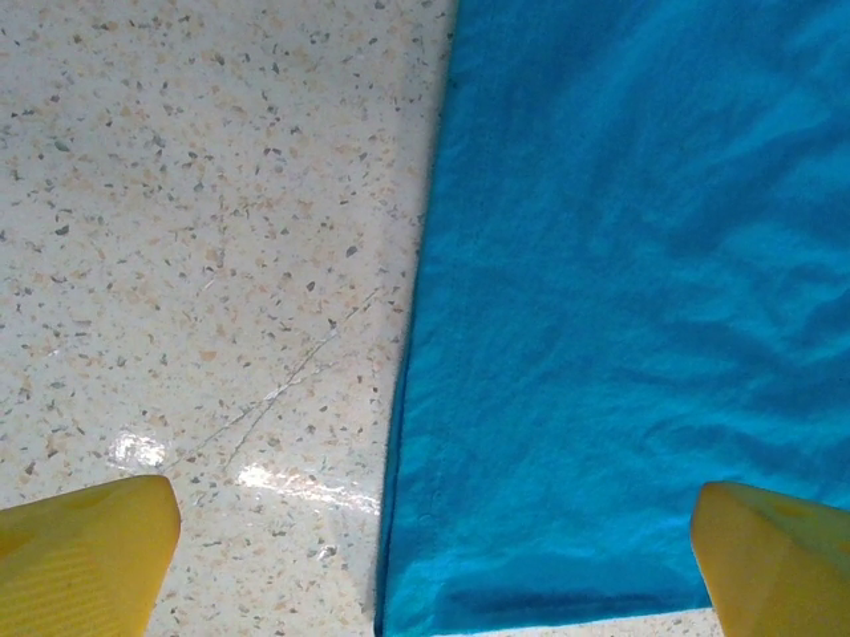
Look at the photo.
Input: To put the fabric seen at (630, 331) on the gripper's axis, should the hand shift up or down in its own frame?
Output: down
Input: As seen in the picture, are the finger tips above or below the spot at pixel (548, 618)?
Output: above
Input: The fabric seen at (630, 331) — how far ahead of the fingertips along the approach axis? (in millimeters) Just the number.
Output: 118
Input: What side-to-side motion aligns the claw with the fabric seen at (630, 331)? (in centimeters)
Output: 8.0 to the right
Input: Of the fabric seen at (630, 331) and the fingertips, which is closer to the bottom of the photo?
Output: the fingertips
